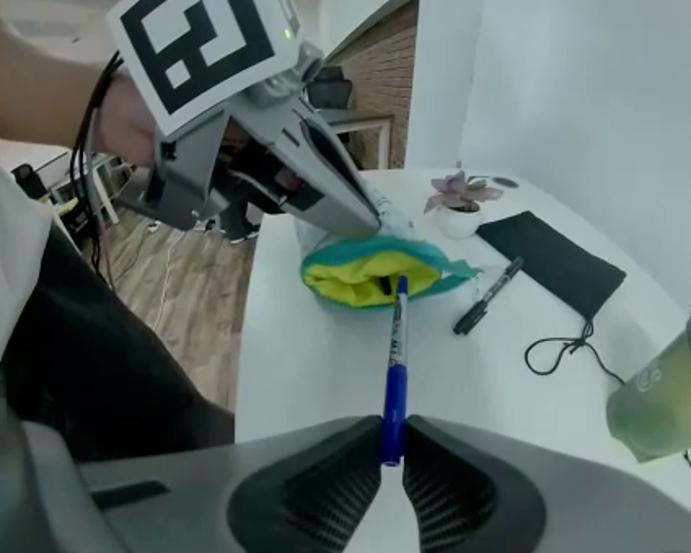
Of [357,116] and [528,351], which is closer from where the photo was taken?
[528,351]

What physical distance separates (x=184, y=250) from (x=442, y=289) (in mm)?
2079

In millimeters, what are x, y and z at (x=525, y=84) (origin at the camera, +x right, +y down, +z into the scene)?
(436, -524, 444)

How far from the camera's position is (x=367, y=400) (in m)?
0.164

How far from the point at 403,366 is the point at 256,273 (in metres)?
0.209

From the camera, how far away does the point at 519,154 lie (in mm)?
545

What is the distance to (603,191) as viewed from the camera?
1.043ft

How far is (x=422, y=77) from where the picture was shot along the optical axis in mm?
695

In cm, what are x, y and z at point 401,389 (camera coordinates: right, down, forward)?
(2.8, 6.0, 11.9)

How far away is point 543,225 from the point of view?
31.5cm

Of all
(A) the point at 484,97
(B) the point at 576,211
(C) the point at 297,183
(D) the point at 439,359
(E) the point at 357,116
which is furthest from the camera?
(E) the point at 357,116

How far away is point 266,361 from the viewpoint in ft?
0.640

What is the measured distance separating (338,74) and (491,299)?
3.235 metres

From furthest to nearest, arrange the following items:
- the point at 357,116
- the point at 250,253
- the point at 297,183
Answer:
the point at 250,253
the point at 357,116
the point at 297,183

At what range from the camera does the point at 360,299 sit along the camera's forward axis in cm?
20.8

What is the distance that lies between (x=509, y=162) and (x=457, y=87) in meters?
0.263

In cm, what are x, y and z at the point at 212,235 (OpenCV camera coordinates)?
(-106.1, -32.7, 191.8)

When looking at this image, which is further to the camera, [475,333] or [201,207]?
[475,333]

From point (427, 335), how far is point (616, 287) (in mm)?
278

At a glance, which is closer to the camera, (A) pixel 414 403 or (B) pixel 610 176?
(A) pixel 414 403

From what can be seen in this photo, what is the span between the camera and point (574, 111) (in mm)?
347

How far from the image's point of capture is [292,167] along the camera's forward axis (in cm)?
12.4

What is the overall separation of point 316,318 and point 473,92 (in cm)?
64.5
